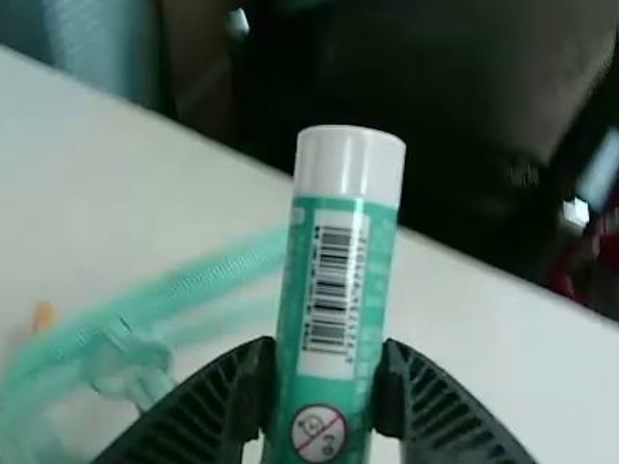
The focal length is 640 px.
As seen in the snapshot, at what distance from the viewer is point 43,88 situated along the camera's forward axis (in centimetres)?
55.4

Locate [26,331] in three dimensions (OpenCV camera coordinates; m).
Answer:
(-0.180, 0.063, 0.416)

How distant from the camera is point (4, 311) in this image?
0.422 metres

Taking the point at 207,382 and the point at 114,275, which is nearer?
the point at 207,382

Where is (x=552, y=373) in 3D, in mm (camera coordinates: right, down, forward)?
(171, 100, 447)

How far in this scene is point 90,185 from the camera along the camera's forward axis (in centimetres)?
49.6

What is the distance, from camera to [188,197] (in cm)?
50.3

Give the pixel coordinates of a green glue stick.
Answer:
(332, 257)

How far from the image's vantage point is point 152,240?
47.4 centimetres

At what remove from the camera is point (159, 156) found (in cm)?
52.4

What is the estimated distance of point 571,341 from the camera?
1.528ft

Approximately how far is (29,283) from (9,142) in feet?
0.443

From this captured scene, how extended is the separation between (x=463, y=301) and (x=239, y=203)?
187mm

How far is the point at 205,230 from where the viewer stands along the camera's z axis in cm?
48.6

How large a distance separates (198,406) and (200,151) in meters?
0.438

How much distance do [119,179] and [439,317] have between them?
26.5 centimetres

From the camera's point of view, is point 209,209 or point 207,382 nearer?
point 207,382
